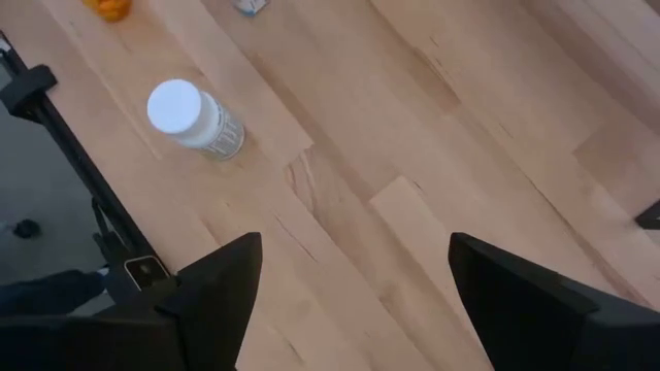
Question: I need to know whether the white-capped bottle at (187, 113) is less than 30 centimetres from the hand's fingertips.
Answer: Yes

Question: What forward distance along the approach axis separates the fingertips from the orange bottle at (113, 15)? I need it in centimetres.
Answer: The gripper's remaining advance to be level with the orange bottle at (113, 15) is 30.6 centimetres.

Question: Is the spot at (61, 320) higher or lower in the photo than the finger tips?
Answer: The spot at (61, 320) is lower in the photo.

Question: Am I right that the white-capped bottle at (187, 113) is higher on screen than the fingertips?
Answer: Yes.

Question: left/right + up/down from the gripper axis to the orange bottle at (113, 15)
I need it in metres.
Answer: In the gripper frame, pointing the fingers straight at the orange bottle at (113, 15) calls for a shift of 0.242 metres to the left and 0.104 metres up.

